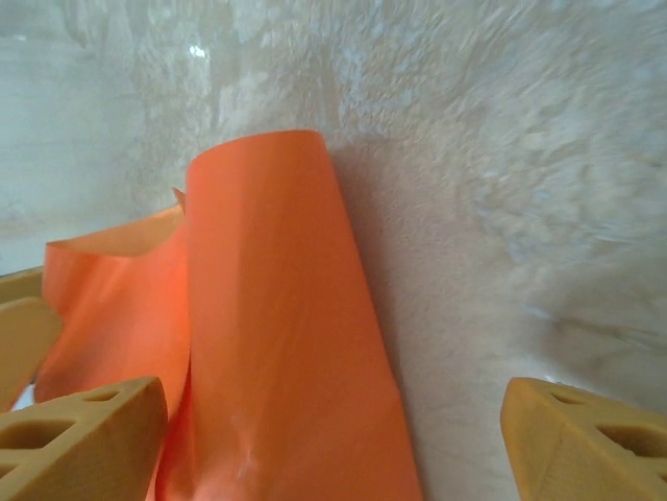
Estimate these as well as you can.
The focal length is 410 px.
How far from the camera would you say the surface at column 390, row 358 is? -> about 13.2 cm
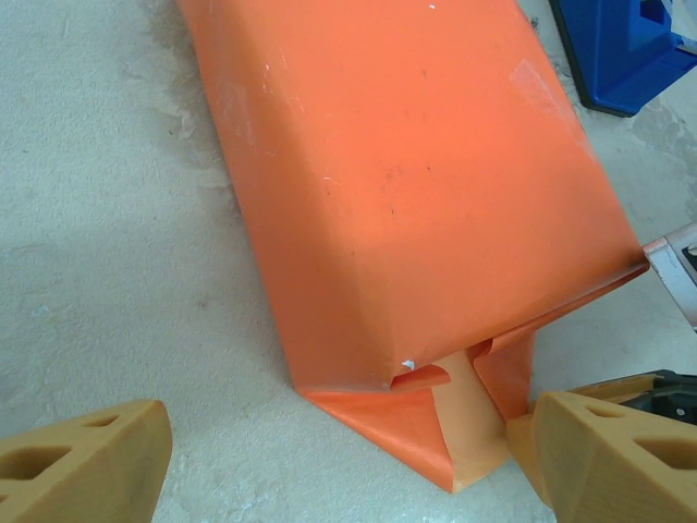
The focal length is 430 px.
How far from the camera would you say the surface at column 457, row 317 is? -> about 14.1 cm
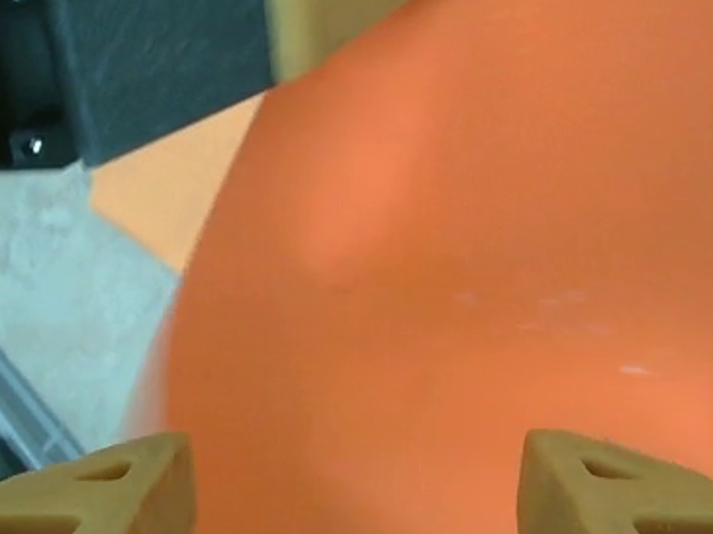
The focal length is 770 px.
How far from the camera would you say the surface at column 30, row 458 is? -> about 50.5 cm
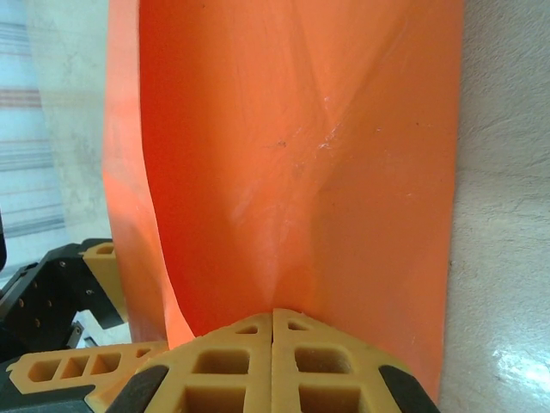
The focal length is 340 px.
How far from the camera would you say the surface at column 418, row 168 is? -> about 11.2 cm
